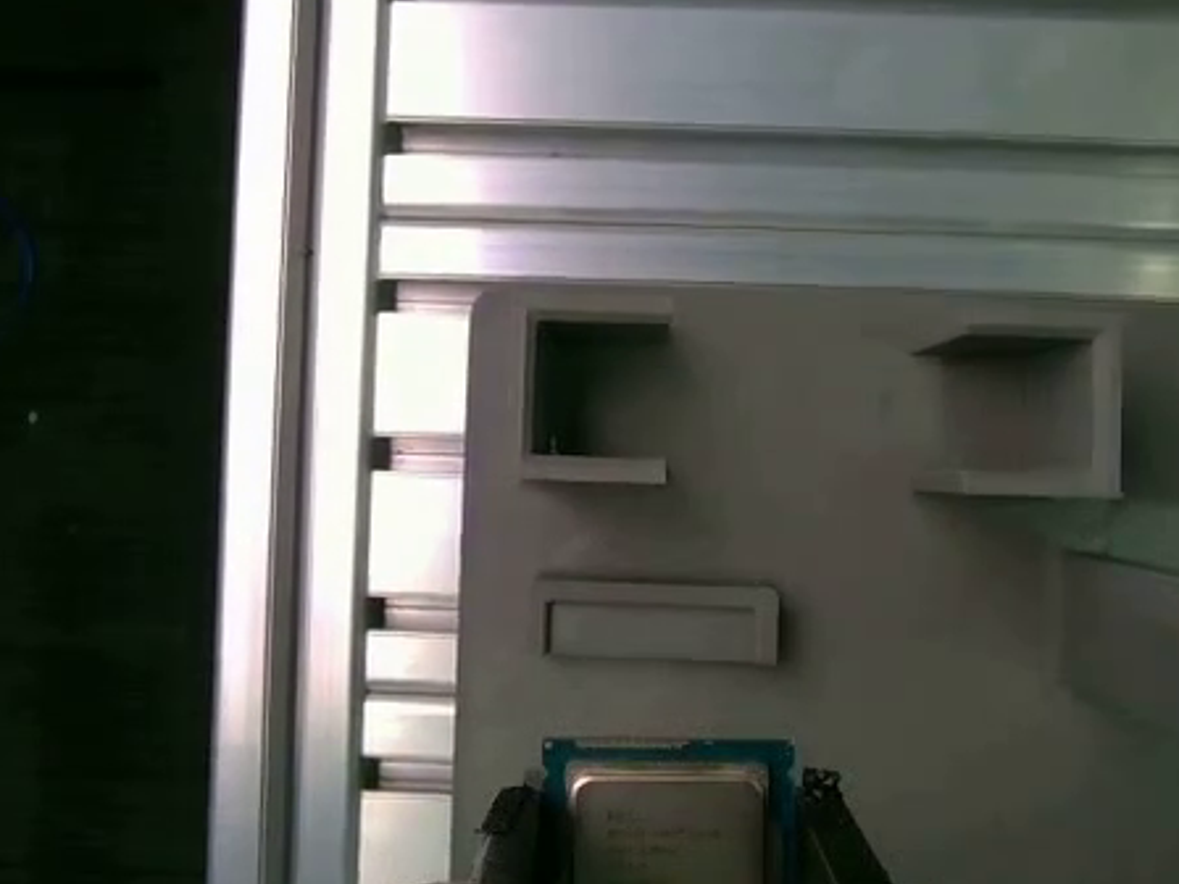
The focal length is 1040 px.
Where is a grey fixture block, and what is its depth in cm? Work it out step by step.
Pixel: (593, 619)
Endpoints: (542, 617), (778, 627)
Span in the image = sqrt((778 - 542)^2 + (627 - 617)^2) = 236 px
True span: about 5.5 cm
Distance = focal length * true span / span in the image = 1040 * 5.5 / 236 = 24.2 cm
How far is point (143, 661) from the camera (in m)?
1.098
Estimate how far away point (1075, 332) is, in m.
0.216
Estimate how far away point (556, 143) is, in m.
0.264
